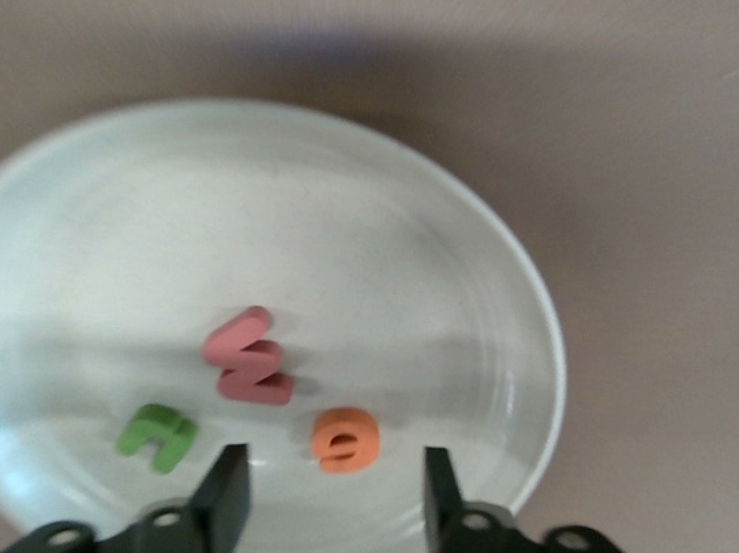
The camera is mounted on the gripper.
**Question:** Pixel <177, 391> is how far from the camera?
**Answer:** 18.9 centimetres

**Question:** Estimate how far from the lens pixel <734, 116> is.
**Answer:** 15.4 centimetres

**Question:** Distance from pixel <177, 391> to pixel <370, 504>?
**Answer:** 8.7 centimetres

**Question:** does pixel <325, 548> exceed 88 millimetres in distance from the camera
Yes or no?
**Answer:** yes

